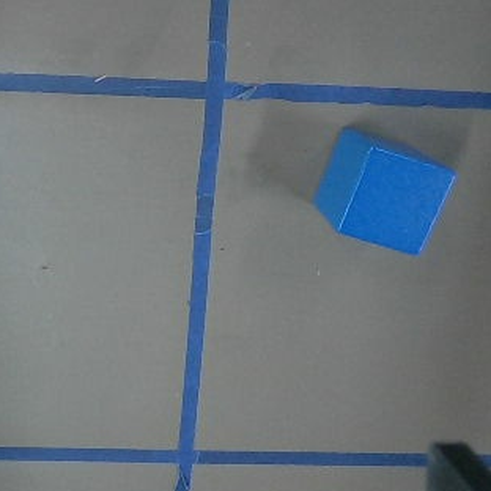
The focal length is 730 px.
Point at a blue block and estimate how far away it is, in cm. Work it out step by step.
Pixel: (383, 192)
Edge pixels: (325, 170), (438, 215)
Apparent span = √((438 − 325)² + (215 − 170)²) = 122 px
Physical span ≈ 6.6 cm
Depth = focal length × physical span ÷ apparent span = 730 × 6.6 ÷ 122 = 39.5 cm
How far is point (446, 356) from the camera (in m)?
0.46
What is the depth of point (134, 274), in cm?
43.8
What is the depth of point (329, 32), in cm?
40.1
